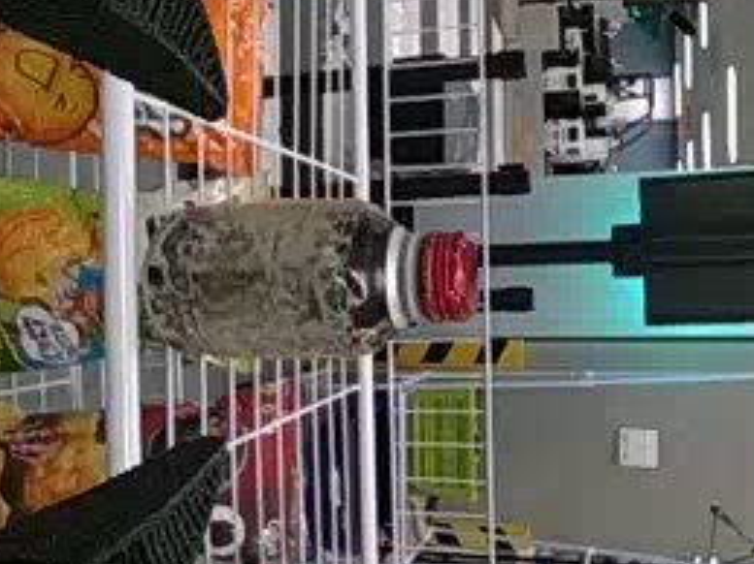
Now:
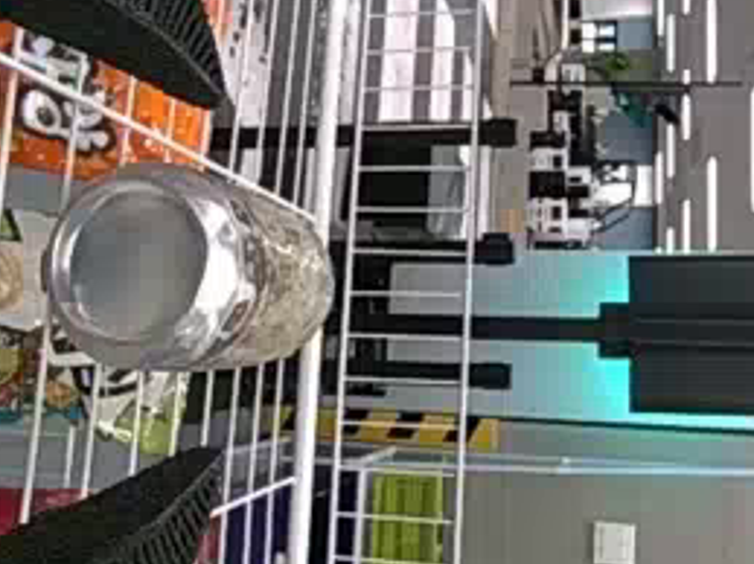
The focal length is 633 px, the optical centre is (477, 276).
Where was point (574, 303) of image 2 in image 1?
[588, 227]
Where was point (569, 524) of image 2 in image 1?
[596, 432]
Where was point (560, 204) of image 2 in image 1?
[576, 125]
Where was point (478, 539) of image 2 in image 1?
[512, 449]
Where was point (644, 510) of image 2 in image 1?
[665, 415]
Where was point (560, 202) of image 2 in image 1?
[576, 122]
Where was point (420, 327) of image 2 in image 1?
hidden
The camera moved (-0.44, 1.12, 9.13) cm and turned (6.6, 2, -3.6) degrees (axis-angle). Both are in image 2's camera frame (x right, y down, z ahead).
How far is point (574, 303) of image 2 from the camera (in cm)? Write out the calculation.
Same point in image 1: (588, 227)
Lens distortion: small
Corrected for the turn = (588, 227) rotated by (-6.6, -2, 3.6) degrees = (566, 306)
Shift in x = 566 - 574 = -8 px, too small to triangulate
Estimated depth: about 201.6 cm
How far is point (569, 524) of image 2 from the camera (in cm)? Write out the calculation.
Same point in image 1: (596, 432)
Lens distortion: small
Corrected for the turn = (596, 432) rotated by (-6.6, -2, 3.6) degrees = (565, 518)
Shift in y = 518 - 524 = -6 px, too small to triangulate
Estimated depth: about 187.1 cm
